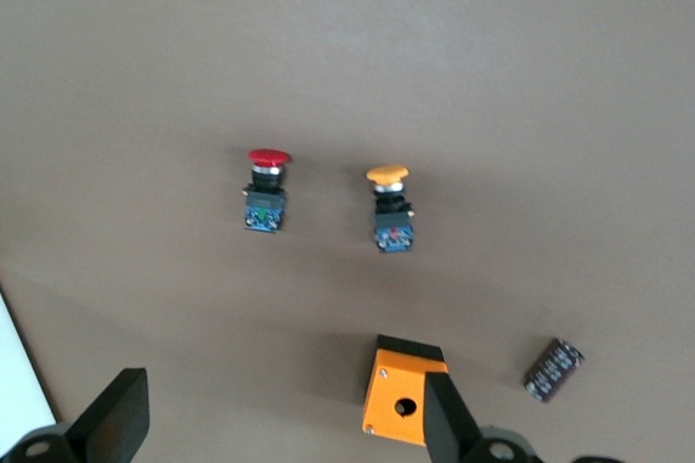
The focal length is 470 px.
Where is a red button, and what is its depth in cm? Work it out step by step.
Position in the image: (267, 158)
Opposite edges: (249, 158), (289, 158)
Size in the image = 289 − 249 = 40 px
Physical size ≈ 3.8 cm
Depth = focal length × physical size ÷ size in the image = 470 × 3.8 ÷ 40 = 44.6 cm
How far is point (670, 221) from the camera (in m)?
0.448
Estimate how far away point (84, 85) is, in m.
0.477
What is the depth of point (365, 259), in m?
0.491
